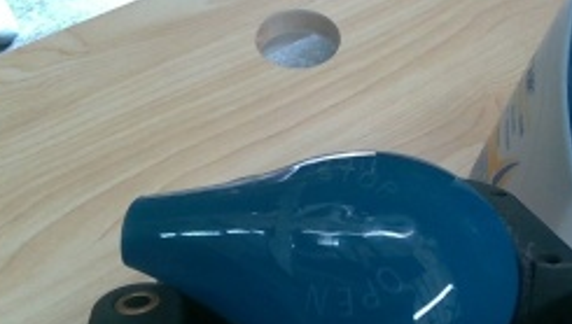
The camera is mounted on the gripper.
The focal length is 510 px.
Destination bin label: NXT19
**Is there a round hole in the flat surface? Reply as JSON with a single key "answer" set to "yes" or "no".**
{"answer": "yes"}

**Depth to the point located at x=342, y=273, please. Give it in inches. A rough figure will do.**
approx. 3 in

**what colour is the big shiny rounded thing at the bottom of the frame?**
dark teal blue

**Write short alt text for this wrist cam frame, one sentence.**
A glossy, rounded object with faint writing on it in front of a wood-grain tabletop.

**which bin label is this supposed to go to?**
NXT19

